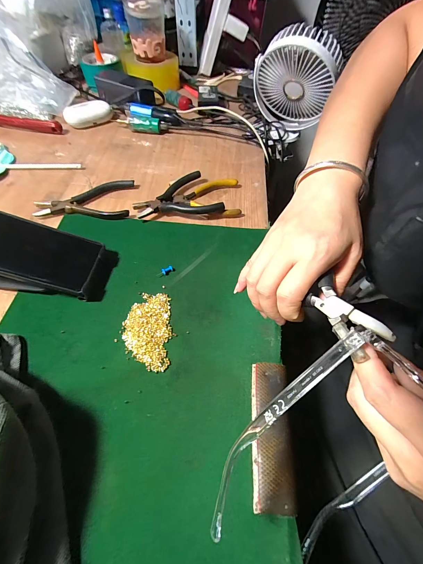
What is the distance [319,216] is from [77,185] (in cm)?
39.7

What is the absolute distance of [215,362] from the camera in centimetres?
26.7

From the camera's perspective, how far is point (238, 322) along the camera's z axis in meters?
0.292

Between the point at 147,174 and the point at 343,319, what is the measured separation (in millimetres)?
397

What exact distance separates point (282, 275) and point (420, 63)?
206 mm

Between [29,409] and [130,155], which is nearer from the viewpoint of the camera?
[29,409]

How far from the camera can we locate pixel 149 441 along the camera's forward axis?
22.8cm

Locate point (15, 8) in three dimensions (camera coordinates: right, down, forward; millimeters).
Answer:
(-431, -603, 560)

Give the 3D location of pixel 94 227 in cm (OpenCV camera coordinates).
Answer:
(-17.0, -7.9, 36.8)

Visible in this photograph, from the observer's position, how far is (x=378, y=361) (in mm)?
140

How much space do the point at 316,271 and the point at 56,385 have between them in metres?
0.265

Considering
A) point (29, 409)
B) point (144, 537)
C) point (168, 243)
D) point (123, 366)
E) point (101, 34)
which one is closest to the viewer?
point (144, 537)

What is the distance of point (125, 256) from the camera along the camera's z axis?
1.119 feet

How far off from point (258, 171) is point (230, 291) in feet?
0.856

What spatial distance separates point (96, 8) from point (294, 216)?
0.817 m

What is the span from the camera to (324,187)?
0.199 m

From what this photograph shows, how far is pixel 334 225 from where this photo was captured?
182mm

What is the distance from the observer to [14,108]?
513mm

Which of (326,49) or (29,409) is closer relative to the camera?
(29,409)

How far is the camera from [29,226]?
11.83 inches

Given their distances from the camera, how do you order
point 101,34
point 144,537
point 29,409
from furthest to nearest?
point 101,34 > point 29,409 > point 144,537

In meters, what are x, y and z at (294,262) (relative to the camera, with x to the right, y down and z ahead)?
(0.062, -0.014, 0.185)

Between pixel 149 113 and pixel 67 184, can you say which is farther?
pixel 149 113
